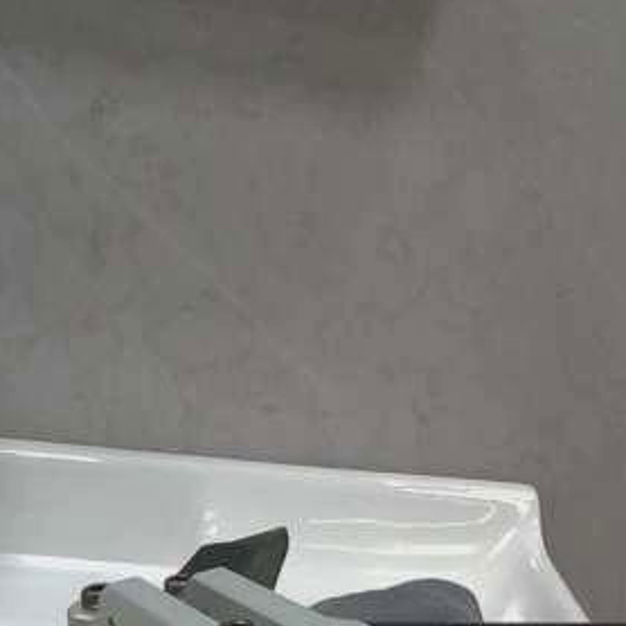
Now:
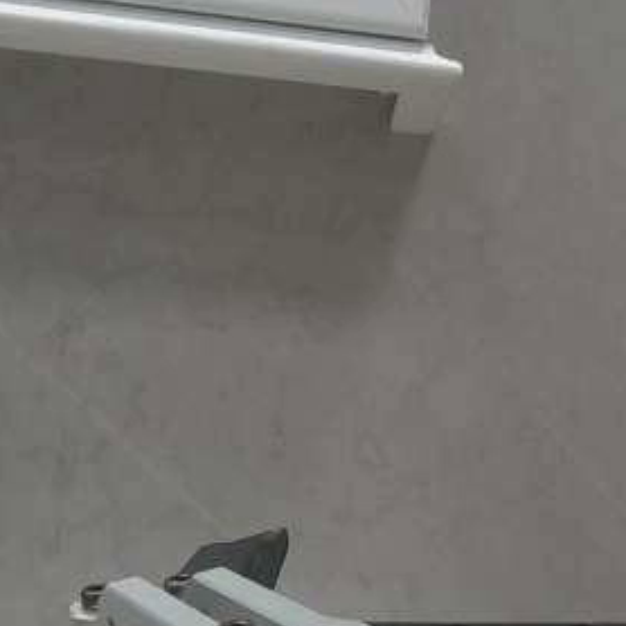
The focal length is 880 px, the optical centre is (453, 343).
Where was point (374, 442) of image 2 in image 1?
[400, 238]
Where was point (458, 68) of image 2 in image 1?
out of view
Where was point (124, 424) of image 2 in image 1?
[157, 208]
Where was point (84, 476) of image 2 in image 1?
[117, 257]
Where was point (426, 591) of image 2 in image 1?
[446, 386]
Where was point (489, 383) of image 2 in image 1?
[514, 186]
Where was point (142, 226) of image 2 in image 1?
[176, 10]
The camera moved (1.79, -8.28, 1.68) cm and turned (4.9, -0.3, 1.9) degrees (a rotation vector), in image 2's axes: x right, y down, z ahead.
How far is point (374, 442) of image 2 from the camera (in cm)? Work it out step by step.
In image 1: (400, 238)
Lens distortion: small
Corrected for the turn = (400, 238) rotated by (-4.9, 0.3, -1.9) degrees = (403, 315)
Parallax in y = 315 - 442 = -127 px
Pixels from centre = 315 - 343 = -28 px
Depth = (focal length * move down - pixels from centre * move ahead) / parallax = (880 * (-8.28) - (-28) * 1.68) / (-127) = (-7286.4 - (-47.04)) / (-127) = -7239.36 / (-127) = 57.0 cm
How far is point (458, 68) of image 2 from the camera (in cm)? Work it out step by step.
In image 1: out of view, so can't triangulate
Depth: about 45.7 cm
